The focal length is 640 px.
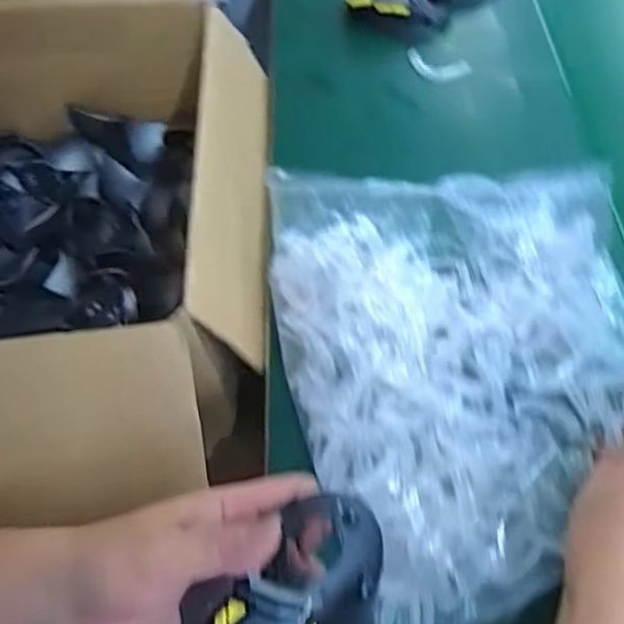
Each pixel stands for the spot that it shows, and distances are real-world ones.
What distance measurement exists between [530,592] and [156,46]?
0.579 m

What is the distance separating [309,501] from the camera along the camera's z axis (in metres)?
0.344

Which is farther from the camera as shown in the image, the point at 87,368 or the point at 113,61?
the point at 113,61

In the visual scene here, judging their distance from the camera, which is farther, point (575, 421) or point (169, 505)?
point (575, 421)

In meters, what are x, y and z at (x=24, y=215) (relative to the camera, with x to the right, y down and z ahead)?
(-0.281, -0.099, 0.674)

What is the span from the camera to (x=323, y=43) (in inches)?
26.41

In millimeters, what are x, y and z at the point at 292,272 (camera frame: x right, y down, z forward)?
(-13, -31, 498)

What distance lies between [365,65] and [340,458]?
0.415 m

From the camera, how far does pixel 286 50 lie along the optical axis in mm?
680

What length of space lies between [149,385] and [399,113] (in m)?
0.363

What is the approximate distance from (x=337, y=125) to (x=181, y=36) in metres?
0.177

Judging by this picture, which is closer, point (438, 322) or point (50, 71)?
point (438, 322)

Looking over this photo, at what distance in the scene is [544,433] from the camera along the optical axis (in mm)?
432

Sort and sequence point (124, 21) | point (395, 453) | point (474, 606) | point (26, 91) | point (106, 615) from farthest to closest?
point (26, 91)
point (124, 21)
point (395, 453)
point (474, 606)
point (106, 615)

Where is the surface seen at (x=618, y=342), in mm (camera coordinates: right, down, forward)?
(228, 23, 450)

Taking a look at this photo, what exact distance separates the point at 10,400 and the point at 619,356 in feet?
1.353

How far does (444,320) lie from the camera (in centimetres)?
46.1

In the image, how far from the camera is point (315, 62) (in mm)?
658

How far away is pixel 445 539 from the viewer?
39.6 cm

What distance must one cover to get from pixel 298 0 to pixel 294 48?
9.4 centimetres

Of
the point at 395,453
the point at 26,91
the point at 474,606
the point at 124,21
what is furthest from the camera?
the point at 26,91

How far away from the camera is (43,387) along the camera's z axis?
0.435m

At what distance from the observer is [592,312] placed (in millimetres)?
463
